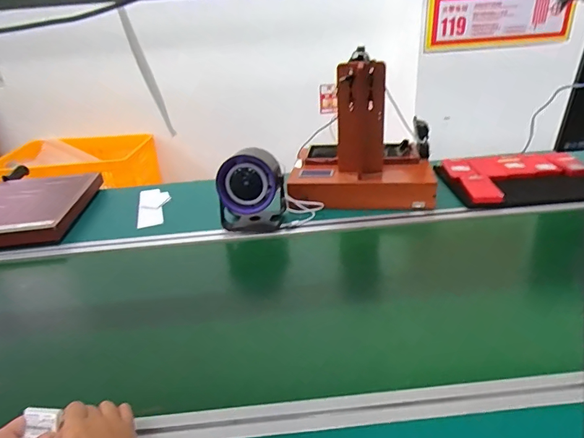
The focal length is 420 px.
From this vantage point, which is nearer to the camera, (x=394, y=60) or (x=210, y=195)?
(x=210, y=195)

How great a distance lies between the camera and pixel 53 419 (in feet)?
1.41

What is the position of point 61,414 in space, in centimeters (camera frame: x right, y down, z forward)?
(-23.4, 19.8, 42.7)

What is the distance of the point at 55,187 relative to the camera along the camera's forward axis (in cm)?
116.8

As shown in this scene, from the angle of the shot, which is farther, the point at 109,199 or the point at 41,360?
the point at 109,199

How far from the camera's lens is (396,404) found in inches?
18.65

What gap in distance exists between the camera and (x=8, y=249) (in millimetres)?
909

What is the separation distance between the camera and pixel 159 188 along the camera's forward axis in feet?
3.50

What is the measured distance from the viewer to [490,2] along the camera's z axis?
5.342 feet

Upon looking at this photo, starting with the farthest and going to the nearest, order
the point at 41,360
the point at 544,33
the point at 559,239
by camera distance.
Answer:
1. the point at 544,33
2. the point at 559,239
3. the point at 41,360

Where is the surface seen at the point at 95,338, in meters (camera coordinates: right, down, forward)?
(-0.359, 0.219, 0.770)

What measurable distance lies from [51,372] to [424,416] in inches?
27.12

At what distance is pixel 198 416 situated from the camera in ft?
1.60

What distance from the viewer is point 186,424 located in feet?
1.58

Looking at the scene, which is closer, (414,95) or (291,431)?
(291,431)

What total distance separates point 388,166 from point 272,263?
340 mm

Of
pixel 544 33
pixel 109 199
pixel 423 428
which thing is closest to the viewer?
pixel 423 428

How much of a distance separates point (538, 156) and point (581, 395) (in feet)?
2.37

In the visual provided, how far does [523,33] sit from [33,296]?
1932 mm

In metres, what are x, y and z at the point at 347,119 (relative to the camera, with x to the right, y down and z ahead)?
(0.118, -0.209, 0.885)

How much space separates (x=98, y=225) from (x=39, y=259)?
136 mm

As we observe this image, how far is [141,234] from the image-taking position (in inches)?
37.43

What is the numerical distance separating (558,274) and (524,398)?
0.54 m
